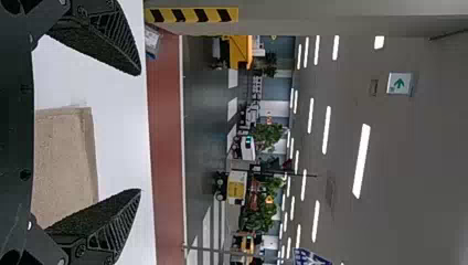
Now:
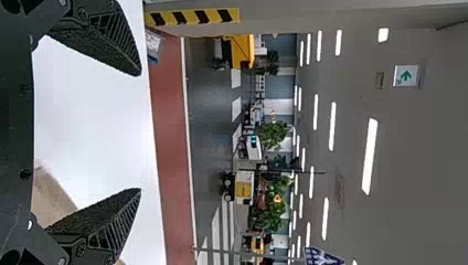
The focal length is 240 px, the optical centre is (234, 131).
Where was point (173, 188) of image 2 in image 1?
[166, 186]
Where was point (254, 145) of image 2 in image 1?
[248, 145]
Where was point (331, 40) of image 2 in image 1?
[329, 44]
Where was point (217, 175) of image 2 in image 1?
[210, 174]
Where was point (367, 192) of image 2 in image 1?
[357, 196]
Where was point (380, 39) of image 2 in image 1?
[376, 46]
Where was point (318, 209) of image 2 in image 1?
[309, 211]
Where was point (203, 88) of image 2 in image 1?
[200, 88]
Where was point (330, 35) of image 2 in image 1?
[328, 40]
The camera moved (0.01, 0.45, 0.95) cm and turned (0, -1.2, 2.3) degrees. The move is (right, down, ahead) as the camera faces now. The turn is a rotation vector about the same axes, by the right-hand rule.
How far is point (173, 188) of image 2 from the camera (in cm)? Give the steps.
Match in image 1: (166, 186)
Lens distortion: small
Without the rotation = (166, 186) rotated by (0, 1.2, -2.3) degrees = (174, 188)
Parallax in x = 174 - 173 = 1 px, too small to triangulate
Depth by eye: about 276.4 cm
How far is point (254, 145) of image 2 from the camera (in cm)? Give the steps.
Match in image 1: (248, 145)
Lens distortion: small
Without the rotation = (248, 145) rotated by (0, 1.2, -2.3) degrees = (254, 144)
Parallax in y = 144 - 145 = -1 px, too small to triangulate
Depth by eye: about 763.9 cm
